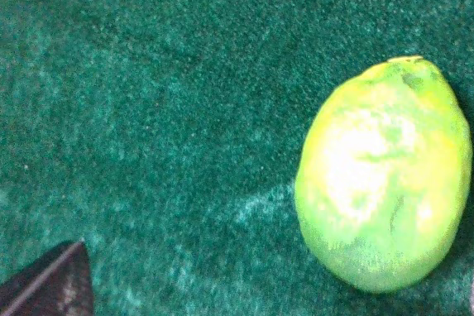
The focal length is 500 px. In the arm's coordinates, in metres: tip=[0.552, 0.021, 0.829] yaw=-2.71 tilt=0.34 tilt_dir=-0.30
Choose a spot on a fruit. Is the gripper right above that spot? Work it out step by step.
Fruit: pixel (383, 176)
Going straight down, the gripper lands at: (312, 215)
Offset right in the image ≈ 0.022 m
Offset up in the image ≈ 0.016 m
Image right, in the arm's axes = (cos(yaw), sin(yaw)) = (cos(-2.71), sin(-2.71)) = (-0.908, -0.418)
Image up, in the arm's axes = (-sin(yaw), cos(yaw)) = (0.418, -0.908)
Move = offset right × image right + offset up × image up = 0.022 × (-0.908, -0.418) + 0.016 × (0.418, -0.908) = (-0.013, -0.024) m
Goal = tip + move = (0.552, 0.021) + (-0.013, -0.024) = (0.539, -0.003) m
Distance to move = √((-0.013)² + (-0.024)²) = 0.027 m
Lined up (within 0.02 m)? 0.027 ≥ 0.02, so no
